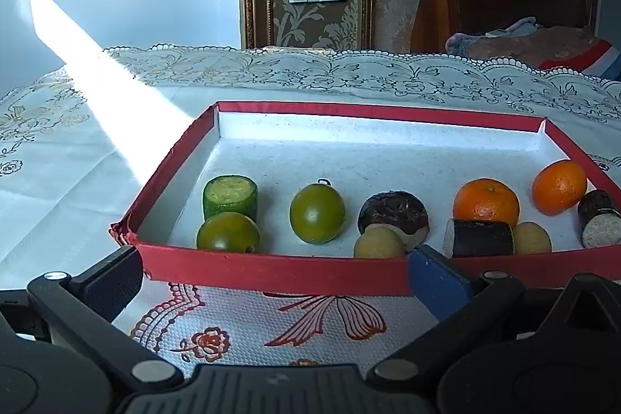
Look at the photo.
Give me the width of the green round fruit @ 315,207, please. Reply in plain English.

It's about 3.3 cm across.

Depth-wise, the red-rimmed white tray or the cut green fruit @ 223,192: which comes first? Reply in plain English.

I'd say the cut green fruit.

